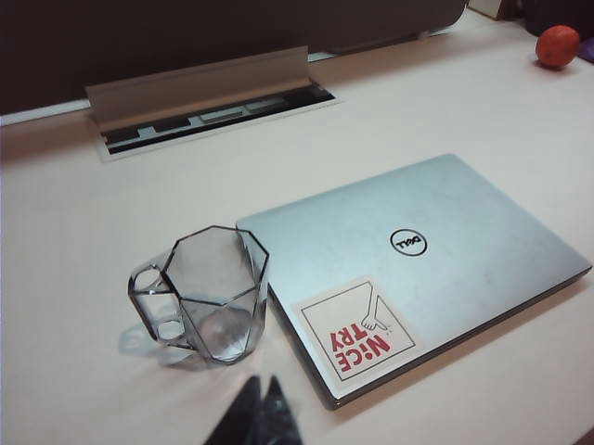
With pixel columns counted from the left edge, is the centre column minus the small round logo located at (409, 243)'s column positive or negative?
Negative

If you cut out the small round logo located at (409, 243) and the cup located at (213, 273) and pasted them in a row keeping their left-to-right order, which would be leftmost, the cup located at (213, 273) or the small round logo located at (409, 243)?
The cup

If the laptop located at (394, 264) started tipping sideways toward the cup located at (213, 273), which side of the laptop located at (394, 264), left or right as the camera sees it, would need a brace?
Left

If an opening were sized for the small round logo located at (409, 243) but the laptop located at (394, 264) needed to pass through, would it be too narrow or too wide?
Too narrow

If a list named the small round logo located at (409, 243) as the compact one and the laptop located at (394, 264) as the bulky one, would the list contain an error?
No

